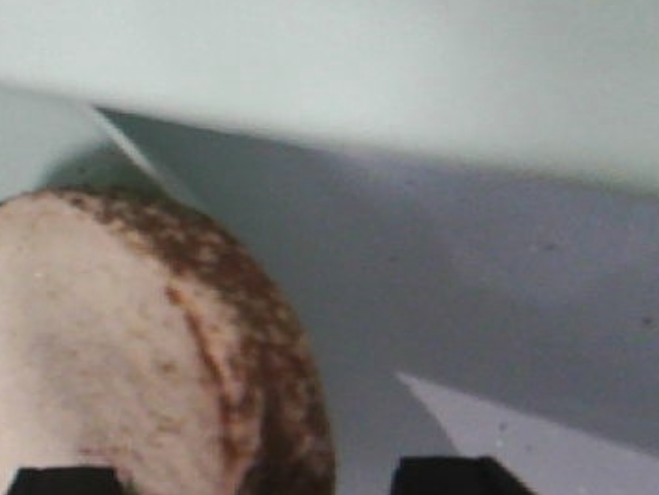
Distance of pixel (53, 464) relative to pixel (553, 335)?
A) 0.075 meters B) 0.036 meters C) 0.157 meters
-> A
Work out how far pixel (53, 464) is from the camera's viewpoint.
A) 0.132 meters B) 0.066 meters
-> A
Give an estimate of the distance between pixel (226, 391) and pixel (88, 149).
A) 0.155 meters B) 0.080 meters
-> B
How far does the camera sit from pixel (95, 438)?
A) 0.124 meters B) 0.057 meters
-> A
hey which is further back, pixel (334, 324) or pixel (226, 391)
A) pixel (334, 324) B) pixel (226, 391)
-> A
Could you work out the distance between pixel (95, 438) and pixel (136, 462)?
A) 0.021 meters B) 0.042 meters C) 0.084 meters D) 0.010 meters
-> D
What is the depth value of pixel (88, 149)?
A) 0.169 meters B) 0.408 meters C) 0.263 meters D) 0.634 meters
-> A
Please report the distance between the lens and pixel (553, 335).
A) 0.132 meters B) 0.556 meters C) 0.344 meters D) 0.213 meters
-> A
